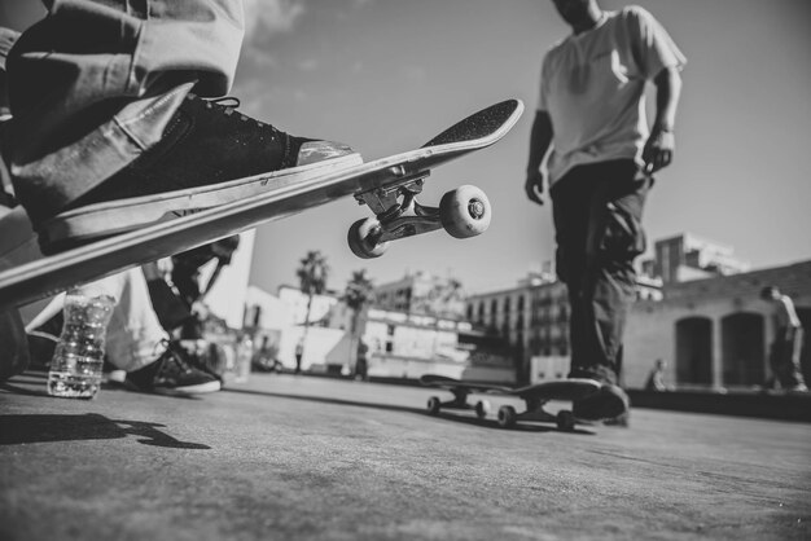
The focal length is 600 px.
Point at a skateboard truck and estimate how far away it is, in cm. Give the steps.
Position in the image: (415, 215)
Endpoints: (353, 224), (489, 202)
Size in the image = sqrt((489 - 353)^2 + (224 - 202)^2) = 138 px
True size ≈ 14.6 cm
Depth = focal length * true size / size in the image = 600 * 14.6 / 138 = 63.5 cm
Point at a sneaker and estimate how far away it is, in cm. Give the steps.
Position in the image: (192, 172)
Endpoints: (36, 227), (347, 146)
Size in the image = sqrt((347 - 36)^2 + (227 - 146)^2) = 321 px
True size ≈ 29.1 cm
Depth = focal length * true size / size in the image = 600 * 29.1 / 321 = 54.4 cm
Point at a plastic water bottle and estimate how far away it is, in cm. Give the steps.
Position in the image: (80, 347)
Endpoints: (69, 397), (93, 297)
Size in the image = sqrt((93 - 69)^2 + (397 - 297)^2) = 103 px
True size ≈ 15.3 cm
Depth = focal length * true size / size in the image = 600 * 15.3 / 103 = 89.1 cm
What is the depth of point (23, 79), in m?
0.50
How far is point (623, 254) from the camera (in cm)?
104.9
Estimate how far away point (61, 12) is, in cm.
49.5
